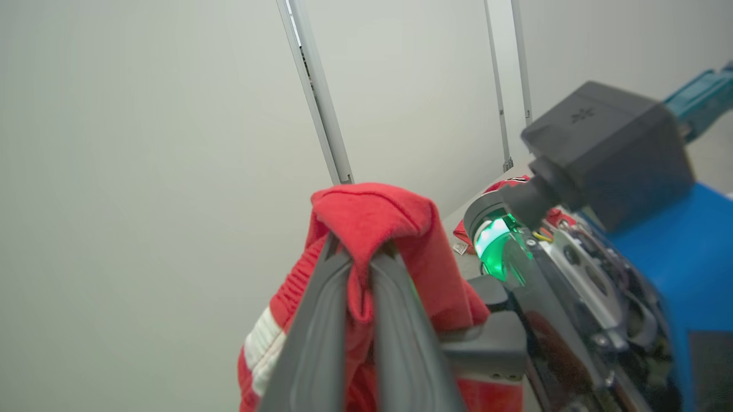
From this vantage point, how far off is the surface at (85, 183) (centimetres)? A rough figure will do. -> About 45 centimetres from the camera.
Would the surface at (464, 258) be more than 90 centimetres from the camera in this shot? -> No
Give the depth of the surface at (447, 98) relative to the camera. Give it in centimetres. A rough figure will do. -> 112 centimetres from the camera.
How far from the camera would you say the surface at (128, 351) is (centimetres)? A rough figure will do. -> I'd say 50 centimetres.
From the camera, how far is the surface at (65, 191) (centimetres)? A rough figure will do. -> 43 centimetres or so.
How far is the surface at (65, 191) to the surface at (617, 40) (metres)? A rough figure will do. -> Best guess: 1.46 metres.
